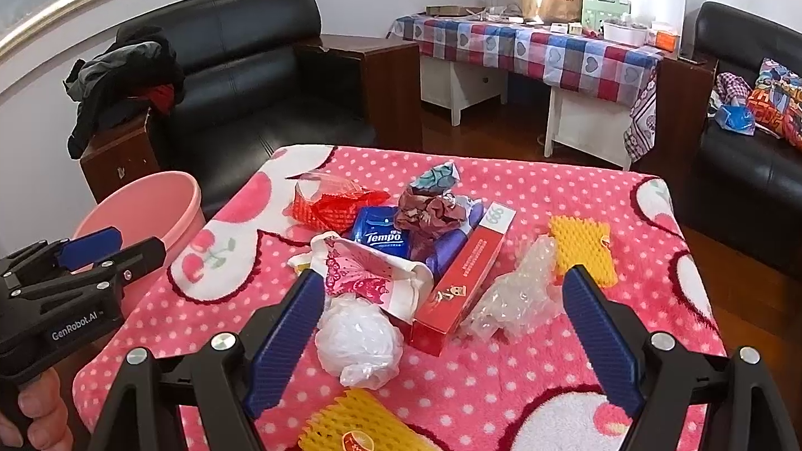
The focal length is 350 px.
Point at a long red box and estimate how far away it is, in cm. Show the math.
Pixel: (467, 278)
Opposite edges: (449, 268), (480, 290)
Apparent size = sqrt((480 - 449)^2 + (290 - 268)^2) = 38 px
Actual size ≈ 2.7 cm
Distance from the camera = focal length * actual size / apparent size = 350 * 2.7 / 38 = 24.9 cm
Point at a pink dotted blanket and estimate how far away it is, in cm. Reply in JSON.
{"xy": [498, 373], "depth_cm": 20.5}
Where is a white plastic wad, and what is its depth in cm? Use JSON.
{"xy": [359, 340], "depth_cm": 17.8}
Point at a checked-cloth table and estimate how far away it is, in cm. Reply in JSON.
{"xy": [532, 49], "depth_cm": 121.6}
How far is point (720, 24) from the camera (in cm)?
101.2
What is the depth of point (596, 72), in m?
1.075
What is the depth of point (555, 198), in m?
0.358
